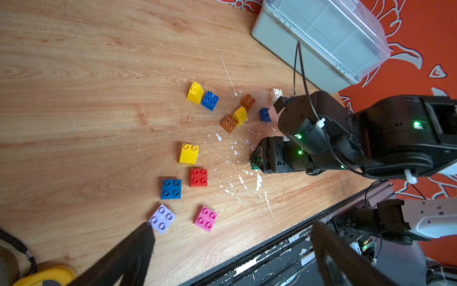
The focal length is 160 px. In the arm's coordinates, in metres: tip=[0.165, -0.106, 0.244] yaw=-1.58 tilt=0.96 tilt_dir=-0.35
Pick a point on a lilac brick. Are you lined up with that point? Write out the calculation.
Lilac brick: at (162, 218)
Going straight down, the gripper lands at: (176, 219)
Offset right in the picture ≈ -0.025 m
Offset up in the picture ≈ 0.001 m
Picture right, in the arm's axes = (cos(yaw), sin(yaw)) = (cos(-1.58), sin(-1.58)) = (-0.009, -1.000)
Picture up, in the arm's axes = (-sin(yaw), cos(yaw)) = (1.000, -0.009)
Move = offset right × picture right + offset up × picture up = -0.025 × (-0.009, -1.000) + 0.001 × (1.000, -0.009) = (0.001, 0.025) m
New position = tip + move = (0.165, -0.106) + (0.001, 0.025) = (0.166, -0.081) m
Distance to move = √(0.001² + 0.025²) = 0.025 m
Lined up (within 0.02 m)? 0.025 ≥ 0.02, so no
